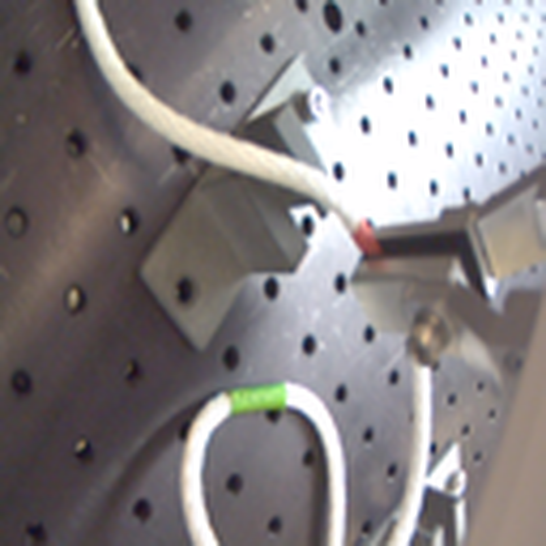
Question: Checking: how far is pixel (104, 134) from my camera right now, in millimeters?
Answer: 123mm

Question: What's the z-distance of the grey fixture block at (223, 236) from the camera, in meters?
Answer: 0.145m

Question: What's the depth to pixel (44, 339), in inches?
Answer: 4.5in

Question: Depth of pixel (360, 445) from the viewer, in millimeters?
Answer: 189mm

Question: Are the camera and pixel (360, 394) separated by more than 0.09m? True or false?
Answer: true

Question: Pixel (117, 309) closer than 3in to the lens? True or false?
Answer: false

